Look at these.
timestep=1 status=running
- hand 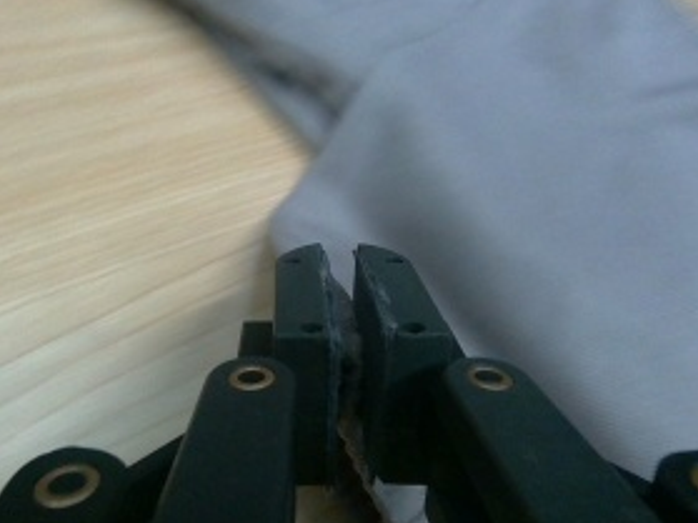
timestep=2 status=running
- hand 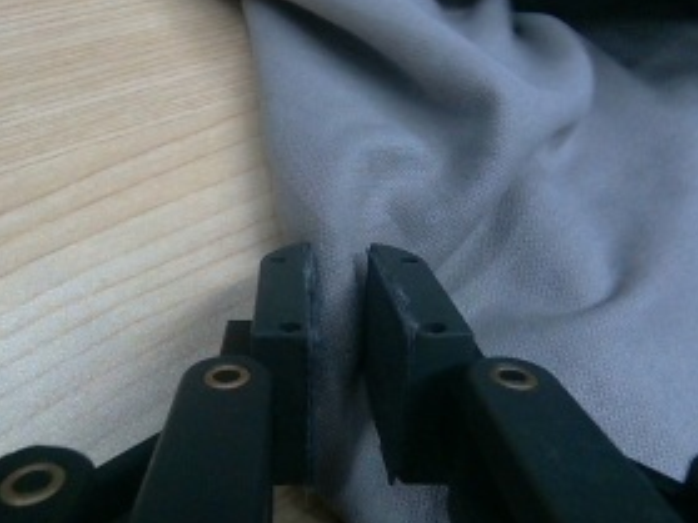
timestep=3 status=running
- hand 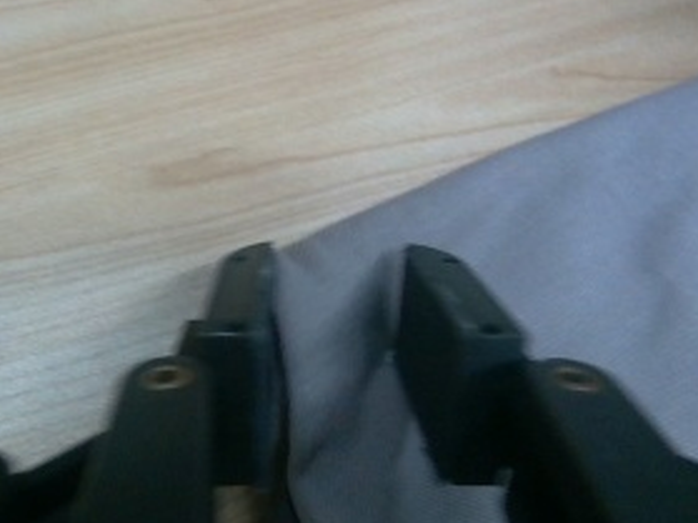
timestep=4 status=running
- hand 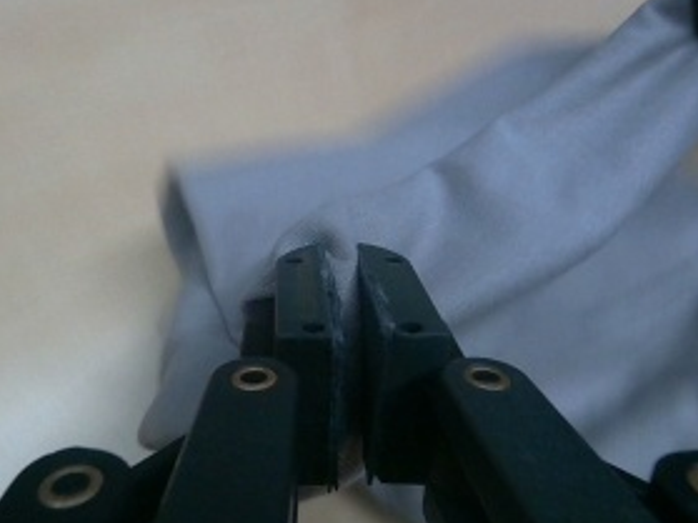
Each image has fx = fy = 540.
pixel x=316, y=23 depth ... 11.4 in
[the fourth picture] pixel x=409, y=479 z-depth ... 3.2 in
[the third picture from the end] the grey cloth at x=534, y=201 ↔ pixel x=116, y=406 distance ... 4.0 in
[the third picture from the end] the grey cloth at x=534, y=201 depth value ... 5.2 in
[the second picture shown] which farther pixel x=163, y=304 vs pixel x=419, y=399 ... pixel x=163, y=304
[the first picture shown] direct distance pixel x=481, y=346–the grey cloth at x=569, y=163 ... 3.2 in
